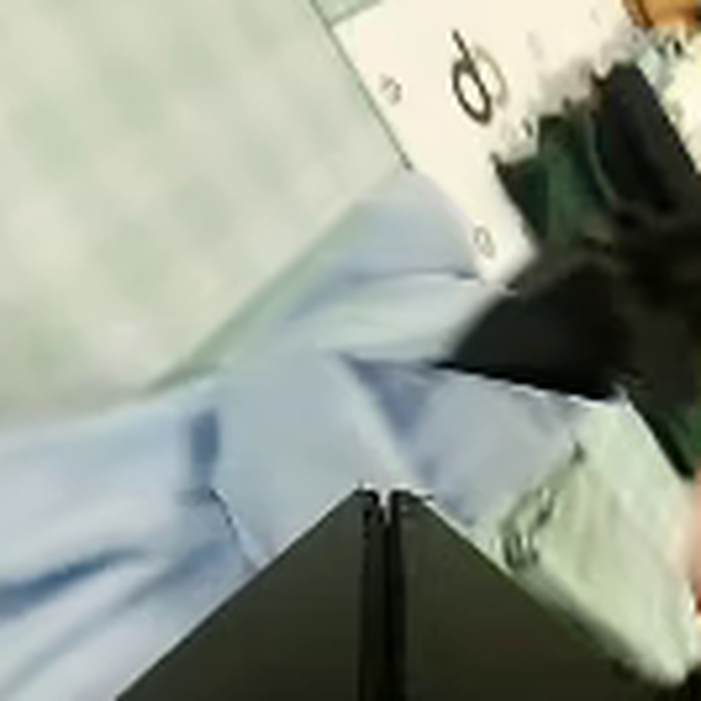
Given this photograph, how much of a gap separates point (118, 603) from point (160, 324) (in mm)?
155

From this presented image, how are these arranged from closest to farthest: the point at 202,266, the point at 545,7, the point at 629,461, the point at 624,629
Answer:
the point at 202,266 → the point at 624,629 → the point at 629,461 → the point at 545,7

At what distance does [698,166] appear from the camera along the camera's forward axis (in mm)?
1345

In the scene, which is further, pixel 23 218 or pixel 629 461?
pixel 629 461

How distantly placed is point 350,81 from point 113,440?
390mm

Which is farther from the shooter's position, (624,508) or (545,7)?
(545,7)

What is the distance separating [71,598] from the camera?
572 mm

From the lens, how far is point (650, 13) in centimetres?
151.8

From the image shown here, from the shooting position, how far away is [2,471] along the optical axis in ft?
1.851

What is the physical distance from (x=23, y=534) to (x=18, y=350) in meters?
0.086

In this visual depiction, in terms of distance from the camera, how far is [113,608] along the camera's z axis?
589mm

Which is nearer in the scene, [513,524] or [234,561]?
[234,561]

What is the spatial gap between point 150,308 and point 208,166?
11.7 centimetres

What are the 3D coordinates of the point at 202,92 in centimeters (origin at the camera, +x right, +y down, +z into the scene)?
(-8.8, -15.5, 76.3)

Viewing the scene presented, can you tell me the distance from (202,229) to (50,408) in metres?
0.170

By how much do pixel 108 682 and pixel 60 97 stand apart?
29.7 centimetres

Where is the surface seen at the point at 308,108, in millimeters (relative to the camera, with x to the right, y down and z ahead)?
(-28, -164, 854)

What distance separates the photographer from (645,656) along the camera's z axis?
2.770 feet

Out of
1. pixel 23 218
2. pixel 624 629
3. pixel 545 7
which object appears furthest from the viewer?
pixel 545 7

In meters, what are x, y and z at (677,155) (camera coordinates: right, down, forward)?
(0.338, -0.202, 1.296)

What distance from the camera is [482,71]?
110.1 centimetres

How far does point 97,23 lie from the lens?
704mm

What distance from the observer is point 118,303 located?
2.136ft
